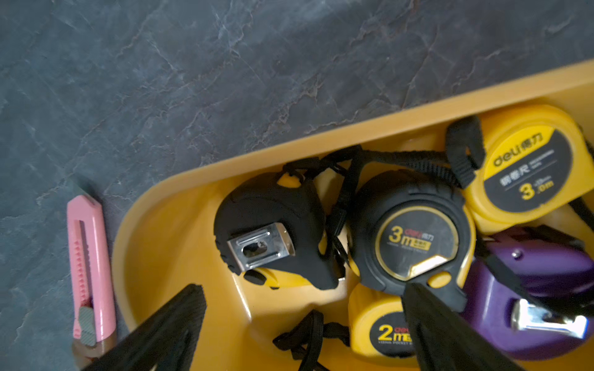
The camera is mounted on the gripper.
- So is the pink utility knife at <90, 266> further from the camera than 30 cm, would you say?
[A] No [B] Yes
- A
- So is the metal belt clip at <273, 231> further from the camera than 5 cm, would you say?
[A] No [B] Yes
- B
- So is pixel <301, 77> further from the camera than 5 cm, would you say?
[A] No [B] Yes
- B
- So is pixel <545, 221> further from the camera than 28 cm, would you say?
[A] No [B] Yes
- A
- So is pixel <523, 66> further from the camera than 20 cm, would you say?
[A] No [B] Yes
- A
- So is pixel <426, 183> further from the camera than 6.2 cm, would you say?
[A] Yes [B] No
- A
